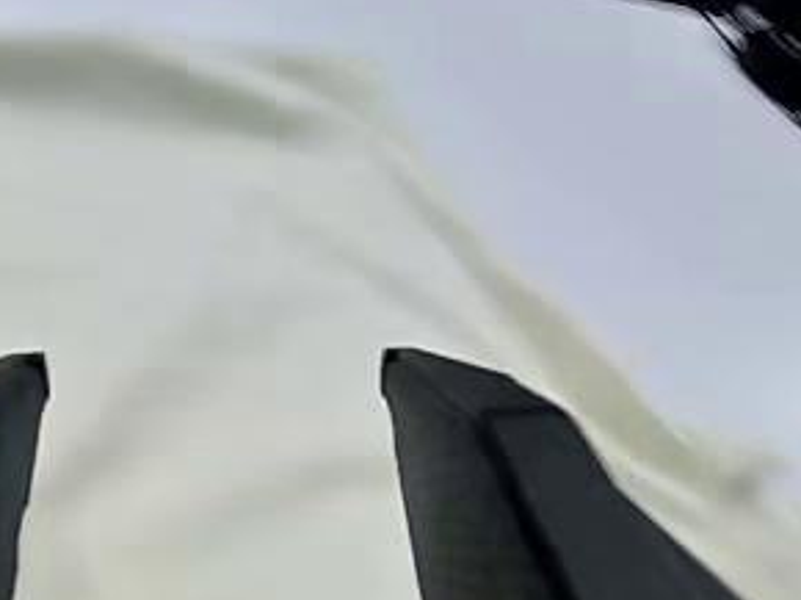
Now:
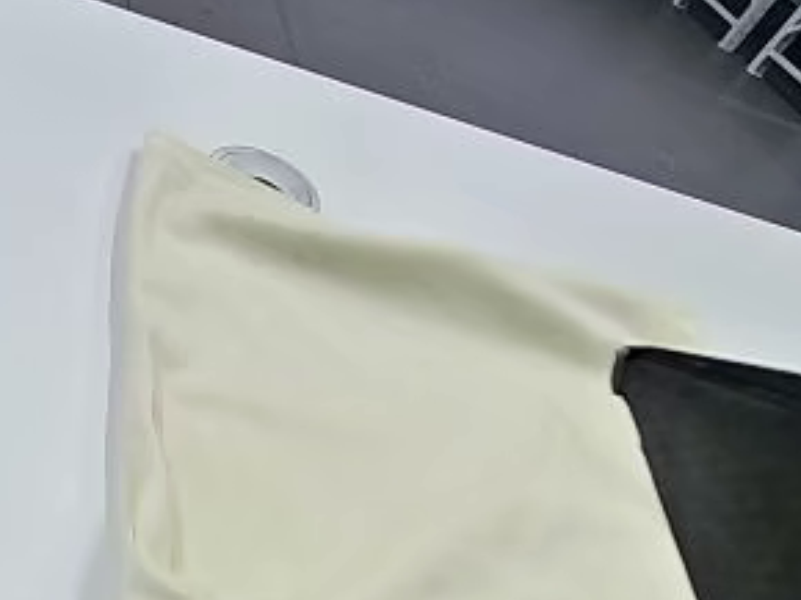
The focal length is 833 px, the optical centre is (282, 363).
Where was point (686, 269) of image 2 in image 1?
[372, 24]
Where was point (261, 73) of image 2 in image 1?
out of view
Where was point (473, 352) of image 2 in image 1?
[158, 148]
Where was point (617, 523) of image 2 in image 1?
[334, 290]
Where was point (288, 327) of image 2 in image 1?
out of view
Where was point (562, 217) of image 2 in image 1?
out of view
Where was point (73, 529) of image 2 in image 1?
out of view
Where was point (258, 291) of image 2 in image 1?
out of view
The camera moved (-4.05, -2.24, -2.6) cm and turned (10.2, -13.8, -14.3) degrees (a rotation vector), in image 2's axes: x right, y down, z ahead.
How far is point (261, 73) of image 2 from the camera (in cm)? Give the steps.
Same point in image 1: out of view, so can't triangulate
Depth by eye ≈ 48.1 cm
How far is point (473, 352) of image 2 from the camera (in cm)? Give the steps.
Same point in image 1: (158, 148)
Lens distortion: small
Without the rotation = (158, 148) rotated by (-10.2, 13.8, 14.3) degrees = (396, 302)
Disparity in x = 396 - 473 = -77 px
Pixels from centre = 396 - 282 = 114 px
Depth = (focal length * move right - pixels from centre * move ahead) / disparity = (833 * (-4.05) - 114 * (-2.6)) / (-77) = (-3373.65 - (-296.4)) / (-77) = -3077.25 / (-77) = 40.0 cm
